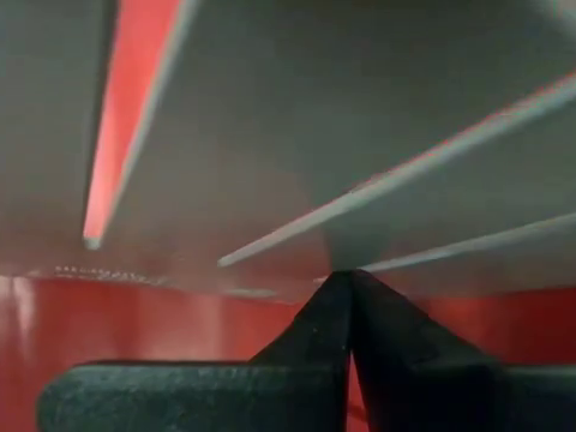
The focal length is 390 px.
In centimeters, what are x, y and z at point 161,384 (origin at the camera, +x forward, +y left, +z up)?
(3.5, 1.1, -1.5)

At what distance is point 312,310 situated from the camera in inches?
3.02

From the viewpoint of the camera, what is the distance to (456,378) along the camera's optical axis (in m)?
0.04

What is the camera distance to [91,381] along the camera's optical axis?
1.40 inches

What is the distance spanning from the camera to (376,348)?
2.85 inches

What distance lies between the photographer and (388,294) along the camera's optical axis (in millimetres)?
83

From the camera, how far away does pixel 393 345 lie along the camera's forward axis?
0.06 meters

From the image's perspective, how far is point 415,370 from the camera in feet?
0.18

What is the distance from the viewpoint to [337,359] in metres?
0.06

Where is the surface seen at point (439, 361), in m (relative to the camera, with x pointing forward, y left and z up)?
(0.056, -0.023, -0.022)
